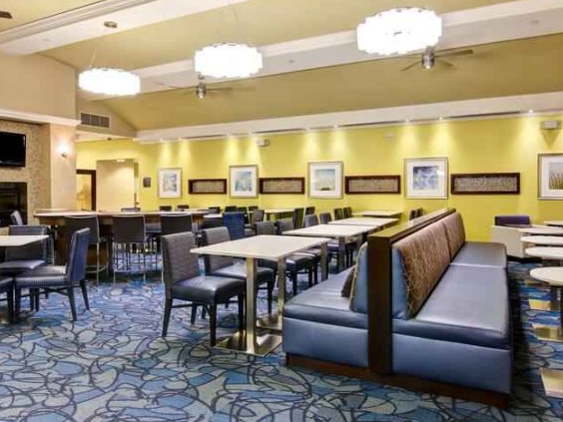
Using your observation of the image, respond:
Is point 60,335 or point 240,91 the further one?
point 240,91

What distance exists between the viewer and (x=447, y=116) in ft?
30.1

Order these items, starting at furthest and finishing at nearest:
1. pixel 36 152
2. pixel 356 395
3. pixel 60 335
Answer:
pixel 36 152, pixel 60 335, pixel 356 395

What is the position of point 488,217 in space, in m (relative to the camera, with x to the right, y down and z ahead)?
(4.14, 0.14, 9.22)

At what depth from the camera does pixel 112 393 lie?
9.31ft

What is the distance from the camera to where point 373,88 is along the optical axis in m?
8.97

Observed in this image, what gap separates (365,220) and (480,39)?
3039 millimetres

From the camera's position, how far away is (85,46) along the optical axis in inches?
326

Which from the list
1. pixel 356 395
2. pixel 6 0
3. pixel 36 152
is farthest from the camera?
pixel 36 152

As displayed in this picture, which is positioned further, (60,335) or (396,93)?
(396,93)

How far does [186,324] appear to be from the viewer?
4321 millimetres

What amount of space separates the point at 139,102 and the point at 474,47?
7.58m

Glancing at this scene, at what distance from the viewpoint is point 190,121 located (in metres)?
11.6

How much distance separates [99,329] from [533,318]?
4.22 metres

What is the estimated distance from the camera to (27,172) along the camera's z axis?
9357 millimetres

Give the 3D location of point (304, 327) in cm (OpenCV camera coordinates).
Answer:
(16, 81, 317)

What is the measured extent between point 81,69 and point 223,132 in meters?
3.52

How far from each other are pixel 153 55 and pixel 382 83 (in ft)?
14.2

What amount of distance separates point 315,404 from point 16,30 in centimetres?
753

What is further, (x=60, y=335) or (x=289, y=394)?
(x=60, y=335)

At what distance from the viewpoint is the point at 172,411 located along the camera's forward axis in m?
2.61

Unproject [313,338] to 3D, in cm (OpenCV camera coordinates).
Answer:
(22, 88, 313)

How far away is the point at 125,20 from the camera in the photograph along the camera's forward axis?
619 centimetres
